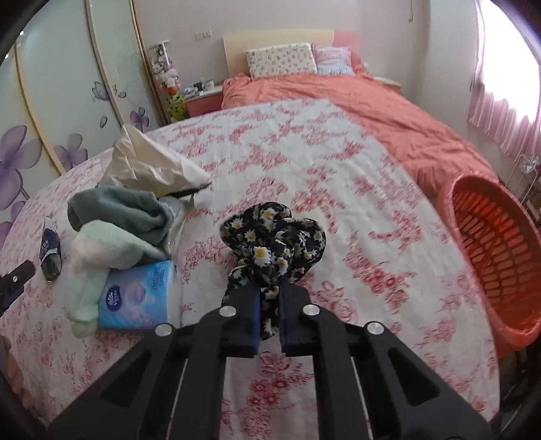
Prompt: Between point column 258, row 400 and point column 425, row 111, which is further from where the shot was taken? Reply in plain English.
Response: Point column 425, row 111 lies farther out.

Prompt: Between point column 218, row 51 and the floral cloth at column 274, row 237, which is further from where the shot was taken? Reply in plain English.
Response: Point column 218, row 51 lies farther out.

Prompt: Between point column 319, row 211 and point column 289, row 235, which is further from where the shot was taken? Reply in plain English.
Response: Point column 319, row 211 lies farther out.

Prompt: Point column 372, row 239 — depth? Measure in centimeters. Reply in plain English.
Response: Close to 15.5 centimetres.

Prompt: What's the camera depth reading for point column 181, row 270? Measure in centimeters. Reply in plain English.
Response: Depth: 15.6 centimetres.

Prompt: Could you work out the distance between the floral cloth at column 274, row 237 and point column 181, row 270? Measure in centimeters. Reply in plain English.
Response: Straight line: 8.6 centimetres.

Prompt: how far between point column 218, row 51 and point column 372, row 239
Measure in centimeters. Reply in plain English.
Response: Close to 243.8 centimetres.

